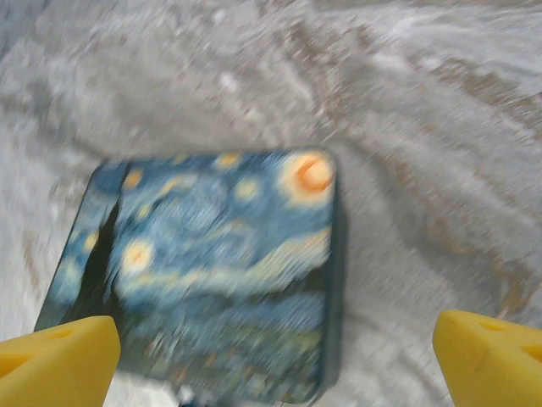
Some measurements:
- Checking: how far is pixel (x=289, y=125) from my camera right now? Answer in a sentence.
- The camera is separated from pixel (x=289, y=125) by 11.4 inches.
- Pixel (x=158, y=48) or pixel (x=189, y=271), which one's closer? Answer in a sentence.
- In the comparison between pixel (x=189, y=271) and pixel (x=158, y=48), the closer to the camera is pixel (x=189, y=271).
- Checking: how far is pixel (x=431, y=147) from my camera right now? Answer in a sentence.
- The camera is separated from pixel (x=431, y=147) by 9.5 inches.
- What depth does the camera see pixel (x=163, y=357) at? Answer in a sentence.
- The z-distance from the camera to pixel (x=163, y=357) is 6.4 inches.
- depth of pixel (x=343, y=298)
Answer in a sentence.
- Measured from the camera, pixel (x=343, y=298) is 8.6 inches away.
